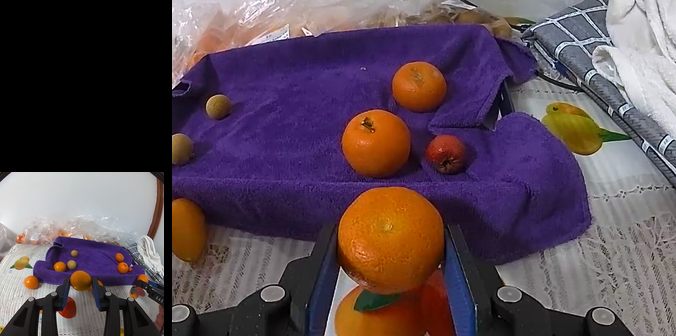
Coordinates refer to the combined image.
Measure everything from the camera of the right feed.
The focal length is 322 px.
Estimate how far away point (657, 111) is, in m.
0.165
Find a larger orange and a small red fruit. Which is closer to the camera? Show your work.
Larger orange: pixel (390, 240), depth ≈ 10.3 cm
Small red fruit: pixel (446, 154), depth ≈ 18.5 cm
Comparison: 10.3 < 18.5
Answer: larger orange
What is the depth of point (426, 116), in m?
0.236
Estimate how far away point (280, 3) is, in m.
0.348
